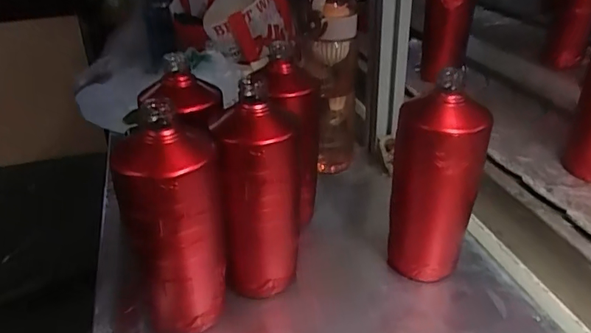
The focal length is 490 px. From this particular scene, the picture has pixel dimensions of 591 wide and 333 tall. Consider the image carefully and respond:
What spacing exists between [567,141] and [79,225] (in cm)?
129.3

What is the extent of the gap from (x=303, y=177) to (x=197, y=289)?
15.6cm

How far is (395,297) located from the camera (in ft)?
1.585

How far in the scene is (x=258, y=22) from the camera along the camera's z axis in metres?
0.780

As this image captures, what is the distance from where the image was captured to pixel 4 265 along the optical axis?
4.649 feet

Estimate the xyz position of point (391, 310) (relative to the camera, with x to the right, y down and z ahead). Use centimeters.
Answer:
(9.2, 13.8, 46.6)

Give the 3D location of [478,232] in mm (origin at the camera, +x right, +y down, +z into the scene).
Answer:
(235, 85, 624)

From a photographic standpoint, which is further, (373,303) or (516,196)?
(516,196)

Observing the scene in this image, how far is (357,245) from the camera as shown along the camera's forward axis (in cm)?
54.6

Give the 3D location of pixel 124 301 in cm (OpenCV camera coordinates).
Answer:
(-16.3, 12.9, 46.3)

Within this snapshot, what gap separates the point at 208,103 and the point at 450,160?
0.735ft

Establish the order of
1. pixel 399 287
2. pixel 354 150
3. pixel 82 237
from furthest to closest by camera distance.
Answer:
pixel 82 237 → pixel 354 150 → pixel 399 287

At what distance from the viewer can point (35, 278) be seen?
4.522 ft

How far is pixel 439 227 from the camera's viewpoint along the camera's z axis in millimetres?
465

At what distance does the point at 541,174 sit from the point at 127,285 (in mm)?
514

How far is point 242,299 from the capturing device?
1.572 feet

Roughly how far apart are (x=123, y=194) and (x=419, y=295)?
298mm

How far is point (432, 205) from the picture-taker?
0.452 meters

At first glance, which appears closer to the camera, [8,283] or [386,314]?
[386,314]

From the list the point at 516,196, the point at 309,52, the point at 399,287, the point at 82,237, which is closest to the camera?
the point at 399,287

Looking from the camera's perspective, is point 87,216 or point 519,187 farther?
point 87,216

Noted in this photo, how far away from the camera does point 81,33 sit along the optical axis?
5.384ft

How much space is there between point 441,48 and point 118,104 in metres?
0.593
